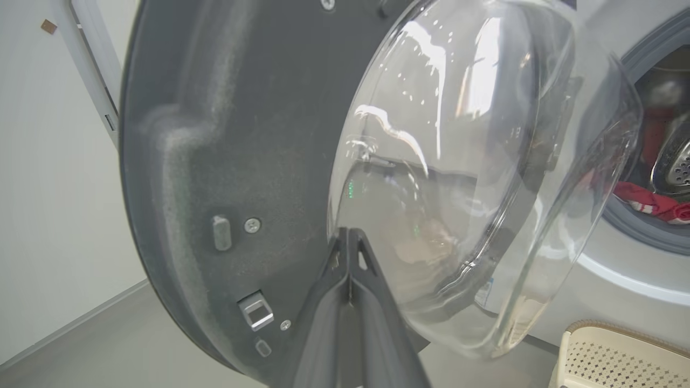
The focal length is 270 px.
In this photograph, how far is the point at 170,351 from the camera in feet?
1.795

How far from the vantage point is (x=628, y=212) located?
34.8cm

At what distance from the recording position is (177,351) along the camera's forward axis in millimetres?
545

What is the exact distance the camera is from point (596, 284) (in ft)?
1.296

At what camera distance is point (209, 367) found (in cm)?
51.6

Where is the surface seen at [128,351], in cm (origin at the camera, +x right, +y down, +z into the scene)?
(-47.4, 35.4, 55.7)

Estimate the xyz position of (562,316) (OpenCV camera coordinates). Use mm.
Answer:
(387, 224, 450)

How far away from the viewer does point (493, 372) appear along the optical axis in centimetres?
46.8

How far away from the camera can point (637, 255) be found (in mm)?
359

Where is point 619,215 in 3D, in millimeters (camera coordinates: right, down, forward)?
(390, 35, 355)

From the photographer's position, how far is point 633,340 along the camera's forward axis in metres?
0.380

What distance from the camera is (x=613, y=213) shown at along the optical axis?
0.359 m
